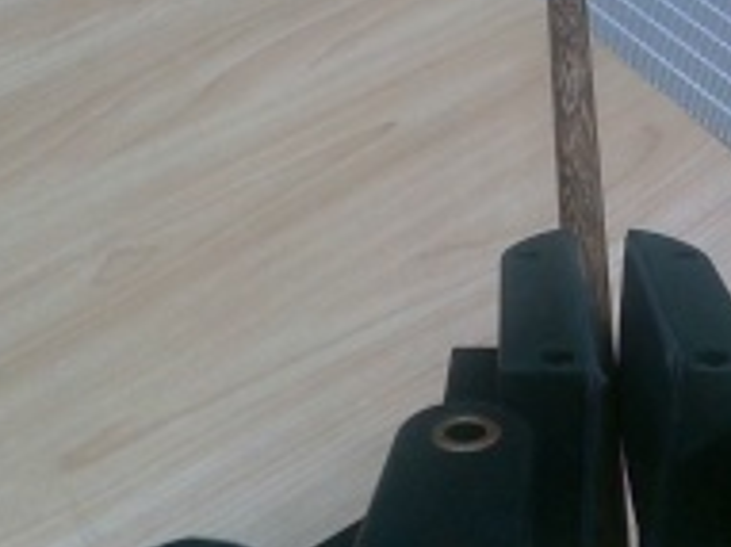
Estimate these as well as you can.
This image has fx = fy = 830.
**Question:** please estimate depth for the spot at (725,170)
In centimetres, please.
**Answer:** That's 26.5 cm.

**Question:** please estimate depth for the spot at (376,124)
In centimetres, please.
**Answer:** That's 30.4 cm.

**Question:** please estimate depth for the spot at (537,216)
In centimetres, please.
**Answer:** That's 26.7 cm.

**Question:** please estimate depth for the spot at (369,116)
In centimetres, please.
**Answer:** That's 30.6 cm.

